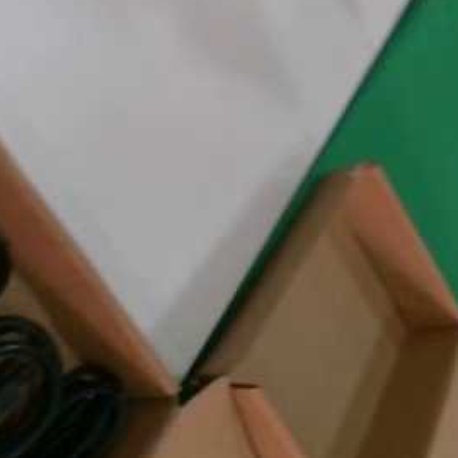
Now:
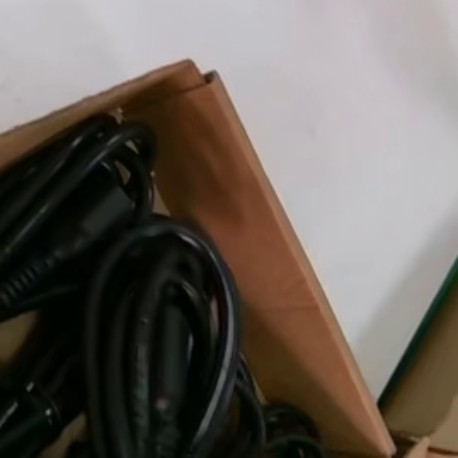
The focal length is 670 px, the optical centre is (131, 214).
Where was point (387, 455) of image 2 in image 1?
[172, 396]
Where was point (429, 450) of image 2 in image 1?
[231, 385]
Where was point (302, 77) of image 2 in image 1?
[102, 79]
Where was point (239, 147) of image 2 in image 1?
out of view
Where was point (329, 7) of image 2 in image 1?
[128, 12]
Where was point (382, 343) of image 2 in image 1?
[203, 299]
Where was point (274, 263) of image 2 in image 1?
[49, 249]
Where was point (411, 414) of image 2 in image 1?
[223, 357]
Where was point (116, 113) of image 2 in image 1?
out of view
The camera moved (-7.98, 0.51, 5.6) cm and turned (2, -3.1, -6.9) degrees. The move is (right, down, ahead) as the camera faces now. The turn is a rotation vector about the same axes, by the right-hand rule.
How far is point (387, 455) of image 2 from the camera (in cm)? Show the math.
Match in image 1: (172, 396)
Lens distortion: small
Corrected for the turn = (172, 396) rotated by (-2, 3.1, 6.9) degrees = (185, 428)
Parallax in x = 185 - 387 = -202 px
Pixels from centre = 185 - 131 = 54 px
Depth = (focal length · move right - pixels from centre · move ahead) / parallax = (670 · (-7.98) - 54 · 5.6) / (-202) = (-5346.6 - 302.4) / (-202) = -5649 / (-202) = 28.0 cm
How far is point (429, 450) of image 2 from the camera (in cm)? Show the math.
Match in image 1: (231, 385)
Lens distortion: small
Corrected for the turn = (231, 385) rotated by (-2, 3.1, 6.9) degrees = (246, 425)
Parallax in x = 246 - 429 = -183 px
Pixels from centre = 246 - 131 = 115 px
Depth = (focal length · move right - pixels from centre · move ahead) / parallax = (670 · (-7.98) - 115 · 5.6) / (-183) = (-5346.6 - 644) / (-183) = -5990.6 / (-183) = 32.7 cm
